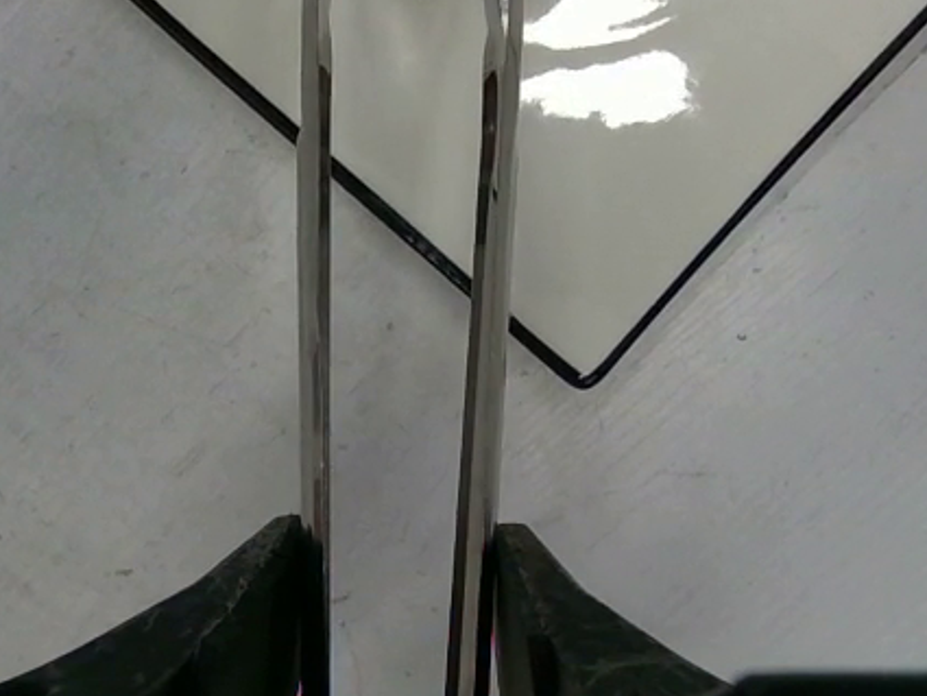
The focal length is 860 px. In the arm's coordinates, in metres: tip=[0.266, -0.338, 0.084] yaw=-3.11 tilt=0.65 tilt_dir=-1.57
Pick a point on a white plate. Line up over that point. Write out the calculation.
White plate: pixel (696, 42)
Going straight down, the gripper lands at: (405, 445)
Gap right in the image ≈ 0.063 m
Gap up in the image ≈ 0.092 m
Image right, in the arm's axes = (cos(yaw), sin(yaw)) = (cos(-3.11), sin(-3.11)) = (-1.000, -0.032)
Image up, in the arm's axes = (-sin(yaw), cos(yaw)) = (0.032, -1.000)
Move = gap right * image right + gap up * image up = 0.063 * (-1.000, -0.032) + 0.092 * (0.032, -1.000) = (-0.060, -0.094) m
New position = tip + move = (0.266, -0.338) + (-0.060, -0.094) = (0.206, -0.432) m
Length of the move = sqrt((-0.060)^2 + (-0.094)^2) = 0.112 m
Lined up before moving (within 0.02 m)? 0.112 >= 0.02, so no
